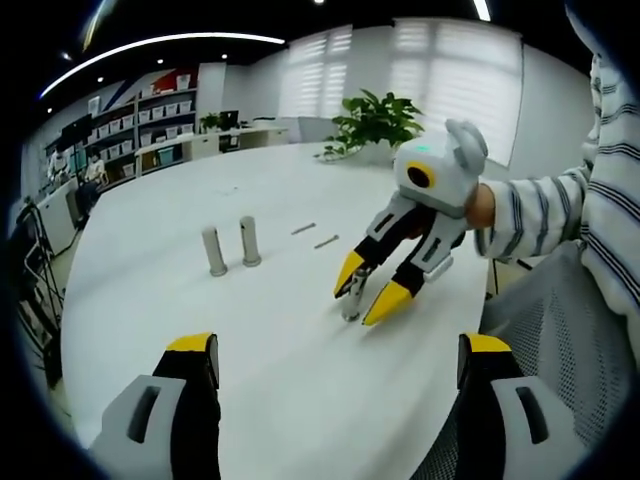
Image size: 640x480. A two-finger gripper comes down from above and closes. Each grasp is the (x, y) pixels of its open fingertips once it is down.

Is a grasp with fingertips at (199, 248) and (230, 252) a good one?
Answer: Yes

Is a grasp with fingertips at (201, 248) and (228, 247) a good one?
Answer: Yes

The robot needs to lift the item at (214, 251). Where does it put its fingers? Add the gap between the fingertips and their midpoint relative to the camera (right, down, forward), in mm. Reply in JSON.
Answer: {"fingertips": [[198, 254], [228, 245]], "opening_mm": 41, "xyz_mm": [-149, 7, 232]}

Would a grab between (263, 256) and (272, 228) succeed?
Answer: No

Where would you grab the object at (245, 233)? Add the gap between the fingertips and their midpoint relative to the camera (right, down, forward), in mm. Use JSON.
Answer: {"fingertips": [[234, 243], [264, 239]], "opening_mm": 40, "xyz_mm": [-108, -5, 256]}

